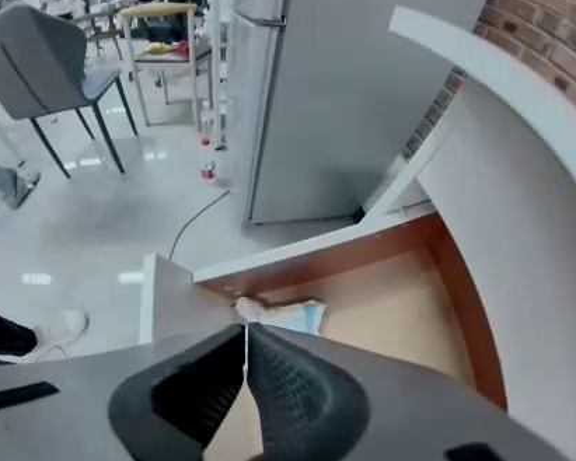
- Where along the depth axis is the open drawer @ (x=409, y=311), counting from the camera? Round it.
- 25 centimeters
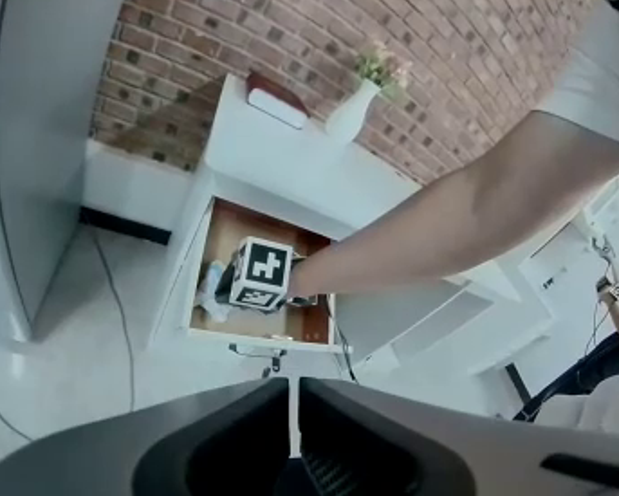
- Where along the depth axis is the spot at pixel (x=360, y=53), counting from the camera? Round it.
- 85 centimeters
